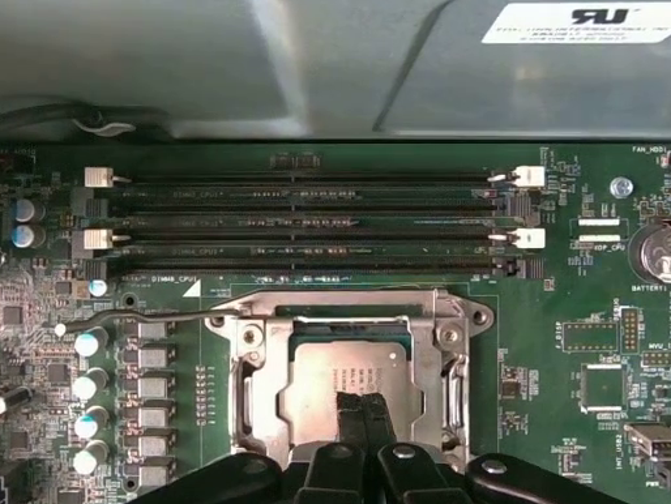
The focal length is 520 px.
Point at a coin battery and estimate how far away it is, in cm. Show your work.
Location: (667, 247)
Edge pixels: (665, 225), (665, 282)
Size in pixels = 282 - 225 = 57 px
True size ~ 2.0 cm
Distance from the camera = focal length * true size / size in pixels = 520 * 2.0 / 57 = 18.2 cm
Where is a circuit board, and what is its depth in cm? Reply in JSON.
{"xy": [565, 285], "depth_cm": 18.6}
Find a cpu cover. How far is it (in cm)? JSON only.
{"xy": [256, 391], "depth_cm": 17.8}
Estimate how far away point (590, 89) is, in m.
0.119
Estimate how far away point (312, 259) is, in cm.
18.4
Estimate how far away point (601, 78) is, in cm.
11.0
